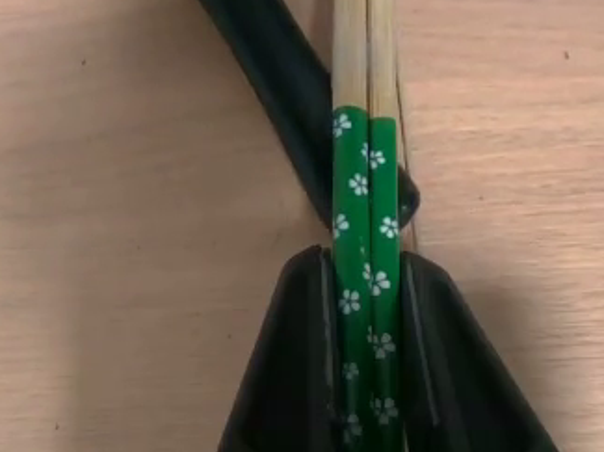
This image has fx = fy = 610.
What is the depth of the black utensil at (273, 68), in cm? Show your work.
True size ≈ 1.8 cm
Opposite edges: (251, 83), (310, 45)
Apparent size = sqrt((310 - 251)^2 + (83 - 45)^2) = 70 px
Distance from the camera = focal length * true size / apparent size = 610 * 1.8 / 70 = 15.7 cm
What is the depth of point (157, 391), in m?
0.141
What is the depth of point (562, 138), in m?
0.159
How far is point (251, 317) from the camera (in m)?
0.145
